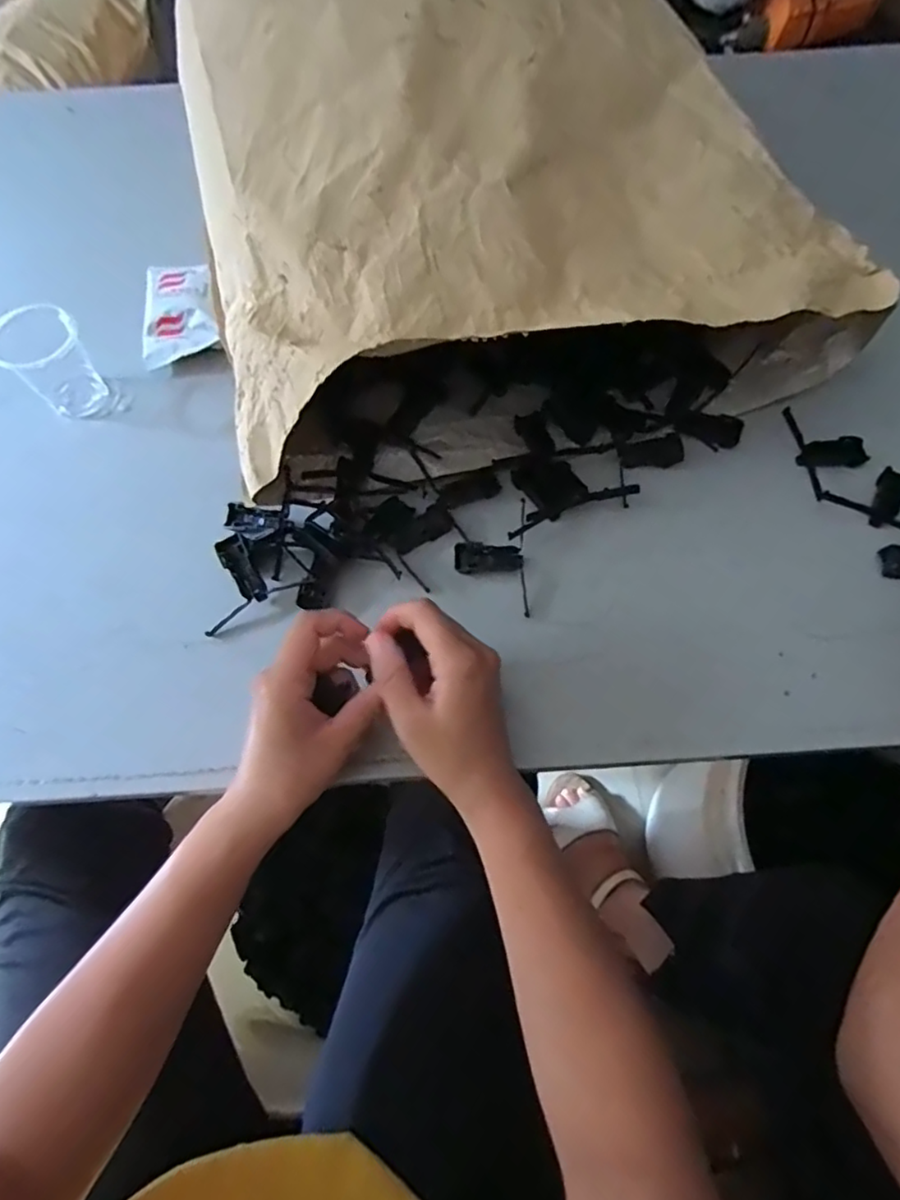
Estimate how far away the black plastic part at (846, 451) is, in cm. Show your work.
Endpoints: (783, 419), (868, 457)
True span ~ 7.1 cm
Span in pixels = sqrt((868 - 783)**2 + (457 - 419)**2) = 93 px
Focal length ~ 620 px
Depth = focal length * true span / span in pixels = 620 * 7.1 / 93 = 47.3 cm
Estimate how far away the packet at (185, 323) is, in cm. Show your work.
Endpoints: (167, 267), (167, 366)
True span ~ 8.6 cm
Span in pixels = 366 - 267 = 99 px
Depth = focal length * true span / span in pixels = 620 * 8.6 / 99 = 53.9 cm
